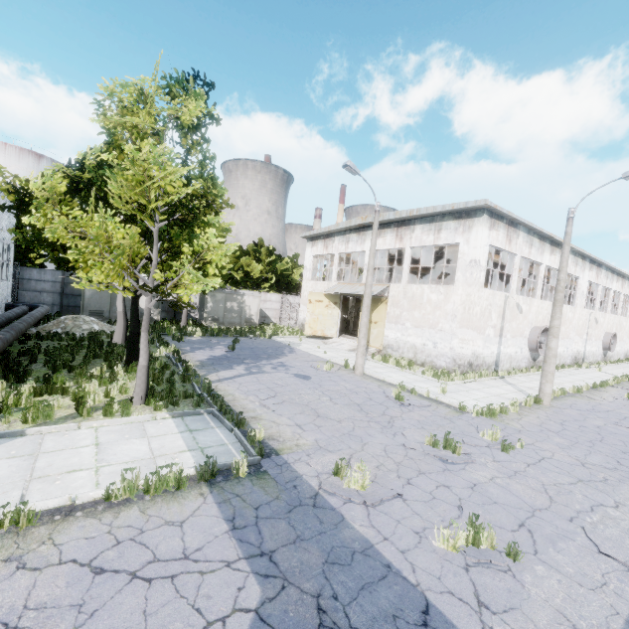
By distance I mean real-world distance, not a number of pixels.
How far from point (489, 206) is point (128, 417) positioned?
64.0 ft

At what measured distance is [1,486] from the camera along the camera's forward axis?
214 inches

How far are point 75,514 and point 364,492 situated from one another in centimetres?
498

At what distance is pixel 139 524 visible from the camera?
195 inches

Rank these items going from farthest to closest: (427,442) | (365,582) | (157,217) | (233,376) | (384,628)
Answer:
(233,376)
(157,217)
(427,442)
(365,582)
(384,628)

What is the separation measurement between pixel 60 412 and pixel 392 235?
70.6 ft

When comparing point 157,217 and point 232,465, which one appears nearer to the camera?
point 232,465

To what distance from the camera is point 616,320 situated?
35.6m

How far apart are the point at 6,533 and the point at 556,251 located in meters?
31.4

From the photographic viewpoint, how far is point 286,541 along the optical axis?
4.93 meters

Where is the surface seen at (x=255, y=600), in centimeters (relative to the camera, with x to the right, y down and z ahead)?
(-72, 352, 393)

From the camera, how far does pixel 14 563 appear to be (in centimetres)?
408

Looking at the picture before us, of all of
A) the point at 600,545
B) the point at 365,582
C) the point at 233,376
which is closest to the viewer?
the point at 365,582

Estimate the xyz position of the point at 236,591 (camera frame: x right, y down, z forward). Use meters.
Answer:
(-0.98, 3.49, 4.02)

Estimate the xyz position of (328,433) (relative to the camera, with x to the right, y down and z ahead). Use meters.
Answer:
(0.39, 3.37, 9.00)

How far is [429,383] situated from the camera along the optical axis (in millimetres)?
16555

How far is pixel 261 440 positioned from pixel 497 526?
527cm

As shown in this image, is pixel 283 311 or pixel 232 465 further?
pixel 283 311

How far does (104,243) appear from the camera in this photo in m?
8.00

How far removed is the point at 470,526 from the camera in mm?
5478

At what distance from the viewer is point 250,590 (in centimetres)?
405

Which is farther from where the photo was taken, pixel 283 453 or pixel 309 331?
pixel 309 331

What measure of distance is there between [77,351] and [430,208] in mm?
20951
